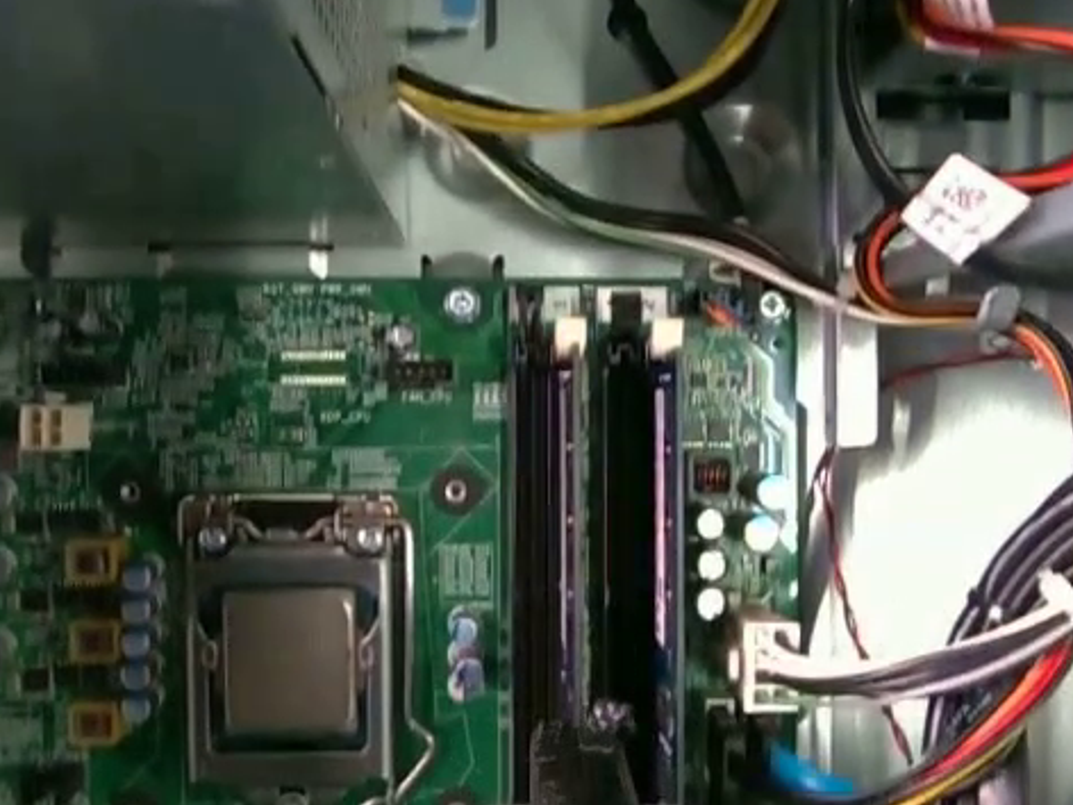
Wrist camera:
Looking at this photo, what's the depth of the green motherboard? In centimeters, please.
~21.0 cm.
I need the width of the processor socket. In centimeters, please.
~3.1 cm.
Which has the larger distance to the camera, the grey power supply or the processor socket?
The processor socket.
